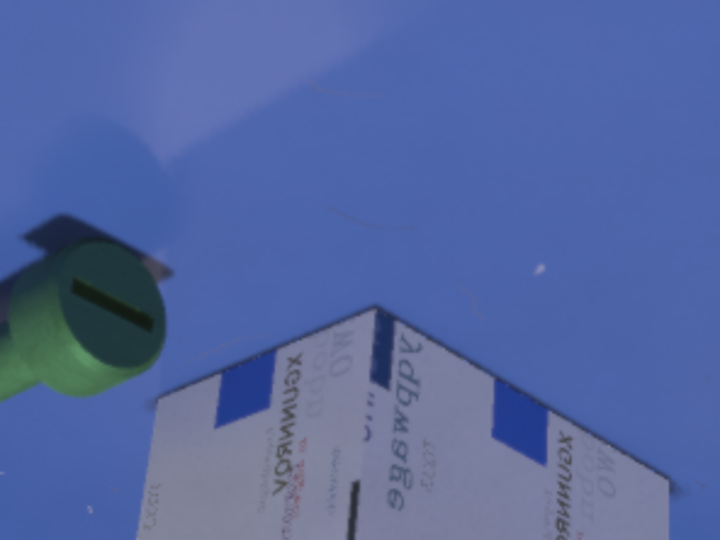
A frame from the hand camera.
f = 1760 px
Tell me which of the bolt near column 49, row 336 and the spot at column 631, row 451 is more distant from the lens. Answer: The spot at column 631, row 451
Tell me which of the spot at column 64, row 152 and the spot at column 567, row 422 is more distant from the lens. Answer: The spot at column 567, row 422
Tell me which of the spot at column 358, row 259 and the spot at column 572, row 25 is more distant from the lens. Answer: The spot at column 358, row 259
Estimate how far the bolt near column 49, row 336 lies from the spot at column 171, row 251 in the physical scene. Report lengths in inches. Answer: 0.8 inches
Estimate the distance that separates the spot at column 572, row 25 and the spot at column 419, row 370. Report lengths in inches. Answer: 2.6 inches
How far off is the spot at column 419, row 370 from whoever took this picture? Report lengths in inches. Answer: 9.3 inches
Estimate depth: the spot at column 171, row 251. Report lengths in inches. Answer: 8.9 inches
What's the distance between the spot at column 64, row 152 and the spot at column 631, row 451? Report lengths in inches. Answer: 4.0 inches
